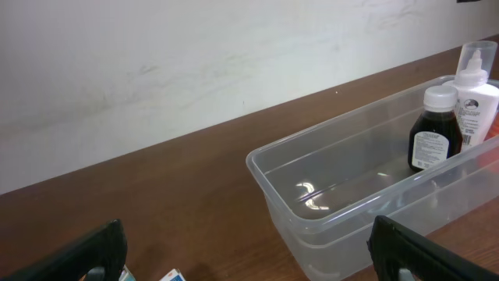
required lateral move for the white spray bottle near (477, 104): right
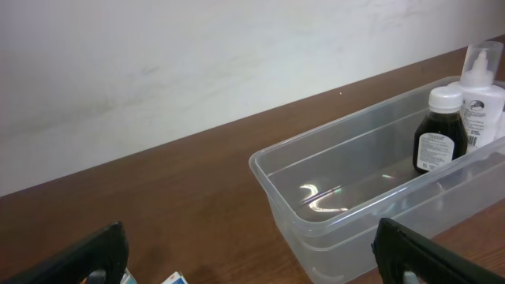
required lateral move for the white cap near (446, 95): right
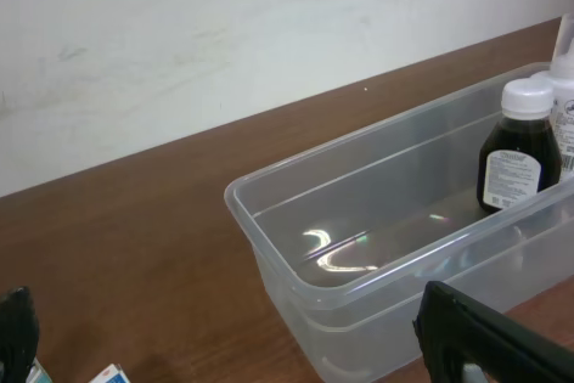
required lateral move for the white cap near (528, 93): right
